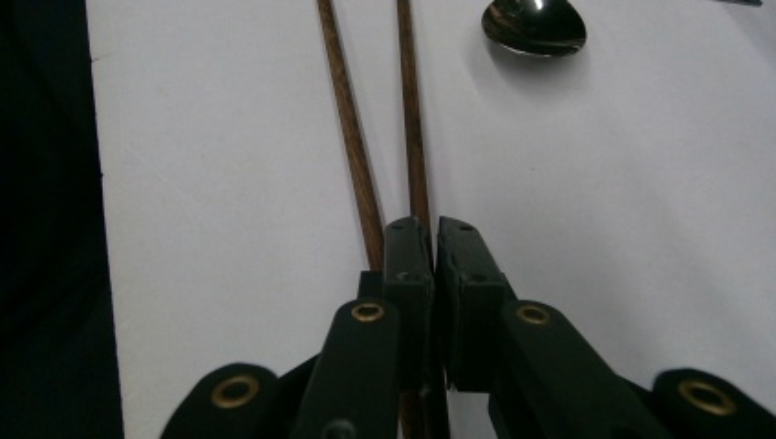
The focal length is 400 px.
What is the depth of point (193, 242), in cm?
12.1
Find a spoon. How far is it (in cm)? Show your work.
Pixel: (535, 26)
Edges: (484, 28), (584, 28)
Span in the image = 584 − 484 = 100 px
Real span ≈ 3.4 cm
Depth = focal length × real span / span in the image = 400 × 3.4 / 100 = 13.6 cm
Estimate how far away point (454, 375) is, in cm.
7.5
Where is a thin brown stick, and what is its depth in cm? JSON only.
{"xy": [370, 220], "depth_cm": 12.1}
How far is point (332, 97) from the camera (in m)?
0.14
